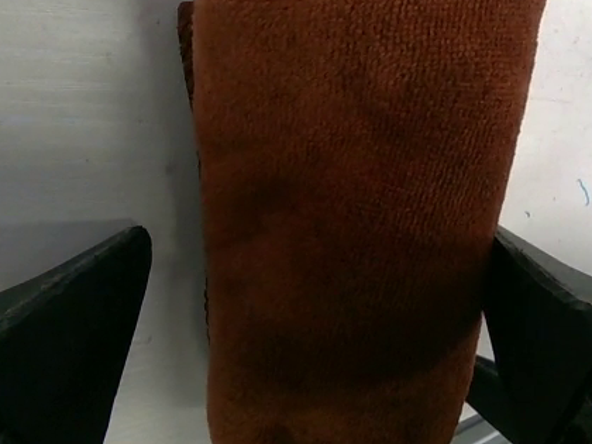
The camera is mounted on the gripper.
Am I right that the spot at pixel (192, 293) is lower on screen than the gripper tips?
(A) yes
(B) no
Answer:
A
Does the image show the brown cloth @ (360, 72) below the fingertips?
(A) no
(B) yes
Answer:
A
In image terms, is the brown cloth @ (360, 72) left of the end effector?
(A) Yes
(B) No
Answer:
B
